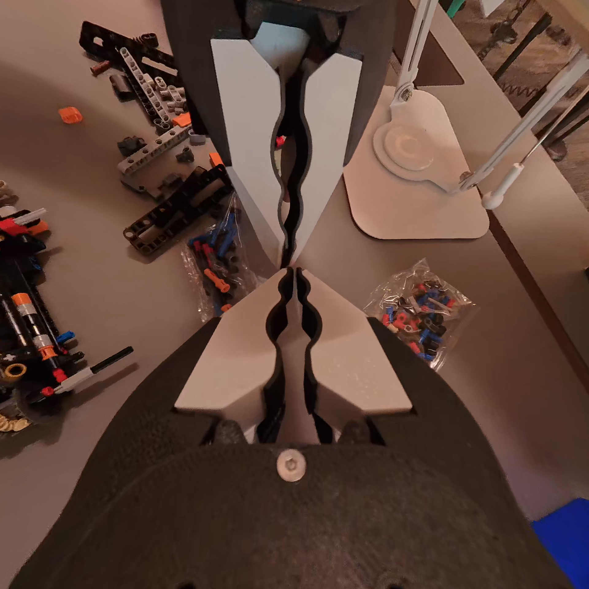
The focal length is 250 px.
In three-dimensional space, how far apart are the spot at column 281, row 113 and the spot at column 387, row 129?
24.8cm
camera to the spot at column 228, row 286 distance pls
19.5cm
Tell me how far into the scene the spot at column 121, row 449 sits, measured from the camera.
5.5cm
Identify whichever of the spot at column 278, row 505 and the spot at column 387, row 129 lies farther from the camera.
the spot at column 387, row 129
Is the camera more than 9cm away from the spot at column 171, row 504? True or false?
false
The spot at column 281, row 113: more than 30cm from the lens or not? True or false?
false
